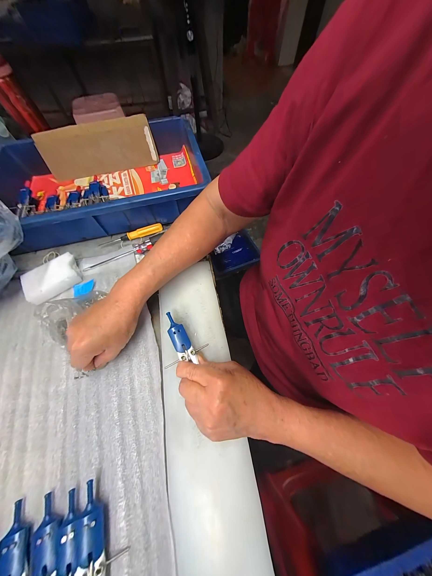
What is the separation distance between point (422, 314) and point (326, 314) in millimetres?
61

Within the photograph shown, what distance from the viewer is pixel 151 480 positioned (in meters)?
0.199

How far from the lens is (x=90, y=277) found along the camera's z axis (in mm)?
321

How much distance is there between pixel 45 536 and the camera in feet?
0.573

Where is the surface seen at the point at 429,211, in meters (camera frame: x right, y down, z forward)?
(0.127, -0.046, 0.109)

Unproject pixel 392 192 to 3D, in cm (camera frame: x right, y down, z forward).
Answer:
(11.6, -6.3, 12.0)

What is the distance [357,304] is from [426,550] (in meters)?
0.379

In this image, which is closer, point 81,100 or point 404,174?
point 404,174

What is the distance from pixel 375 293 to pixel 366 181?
8.3cm

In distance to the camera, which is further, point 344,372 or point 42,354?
point 42,354

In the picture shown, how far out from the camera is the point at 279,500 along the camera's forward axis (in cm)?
51.6

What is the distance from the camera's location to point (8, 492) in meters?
0.198

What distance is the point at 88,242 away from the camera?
370 millimetres

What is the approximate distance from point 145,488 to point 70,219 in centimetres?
38.5

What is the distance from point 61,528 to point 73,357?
15.6cm

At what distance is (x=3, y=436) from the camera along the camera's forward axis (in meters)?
0.222

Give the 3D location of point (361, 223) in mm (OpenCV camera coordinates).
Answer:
(109, -49, 137)

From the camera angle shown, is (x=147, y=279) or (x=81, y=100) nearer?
(x=147, y=279)

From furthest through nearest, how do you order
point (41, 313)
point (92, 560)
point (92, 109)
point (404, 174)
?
point (92, 109) > point (41, 313) > point (92, 560) > point (404, 174)

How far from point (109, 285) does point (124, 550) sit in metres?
0.306

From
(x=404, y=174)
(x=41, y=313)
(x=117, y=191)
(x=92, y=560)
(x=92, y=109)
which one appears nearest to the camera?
(x=404, y=174)

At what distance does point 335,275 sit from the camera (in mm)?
163

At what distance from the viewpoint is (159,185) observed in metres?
0.436
